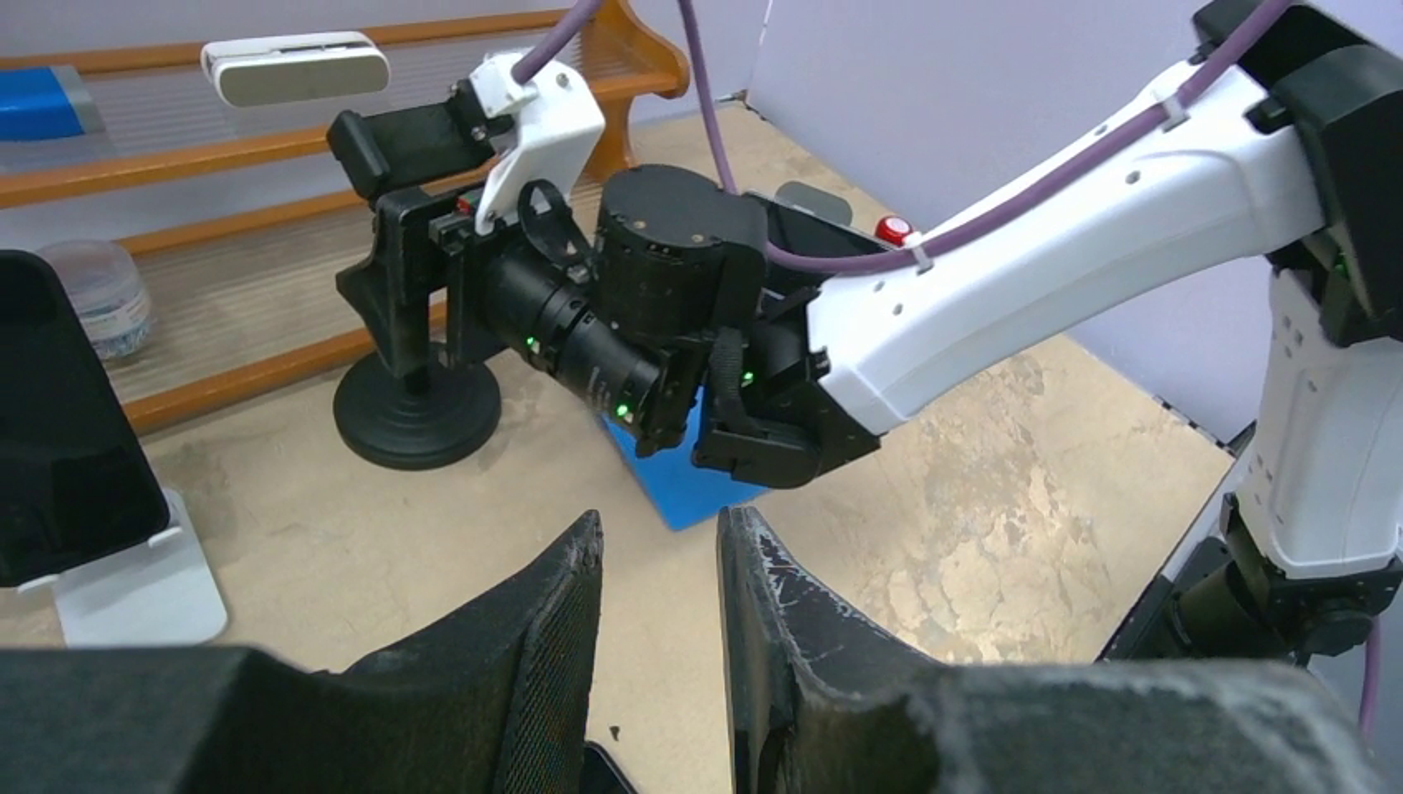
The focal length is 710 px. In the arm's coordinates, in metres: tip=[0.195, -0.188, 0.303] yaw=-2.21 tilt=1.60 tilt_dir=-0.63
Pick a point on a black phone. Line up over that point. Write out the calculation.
Black phone: pixel (85, 505)
Spot straight below the gripper: below the picture
Gap right in the picture: about -0.261 m
Gap up in the picture: about 0.114 m
Picture right, in the arm's axes = (cos(yaw), sin(yaw)) = (cos(-2.21), sin(-2.21)) = (-0.597, -0.803)
Picture up, in the arm's axes = (-sin(yaw), cos(yaw)) = (0.803, -0.597)
Move = gap right * picture right + gap up * picture up = -0.261 * (-0.597, -0.803) + 0.114 * (0.803, -0.597) = (0.247, 0.142) m
Goal = tip + move = (0.195, -0.188) + (0.247, 0.142) = (0.442, -0.046) m
Distance to move = sqrt(0.247^2 + 0.142^2) = 0.285 m
Lined up to begin with (within 0.02 m)? 0.285 >= 0.02, so no
